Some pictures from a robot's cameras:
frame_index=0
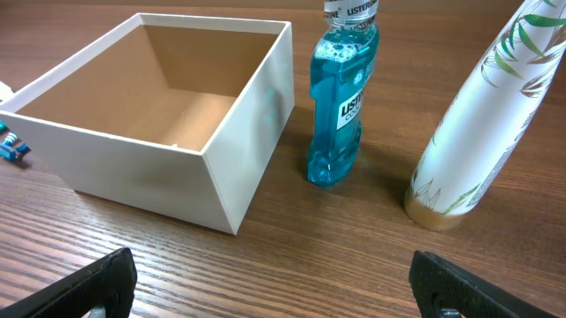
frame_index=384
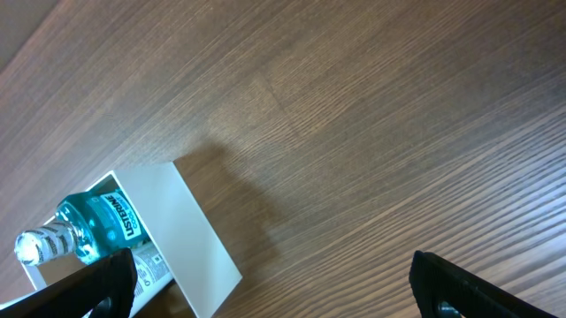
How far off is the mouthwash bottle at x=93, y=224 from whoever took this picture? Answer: 27.1cm
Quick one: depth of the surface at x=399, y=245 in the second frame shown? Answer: 32.4cm
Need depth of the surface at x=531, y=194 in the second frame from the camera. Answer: 28.8cm
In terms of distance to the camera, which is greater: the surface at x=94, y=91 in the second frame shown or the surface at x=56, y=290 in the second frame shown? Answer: the surface at x=94, y=91 in the second frame shown
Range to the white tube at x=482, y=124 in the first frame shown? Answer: 16.0cm
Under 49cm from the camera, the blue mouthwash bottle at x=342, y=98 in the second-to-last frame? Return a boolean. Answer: true
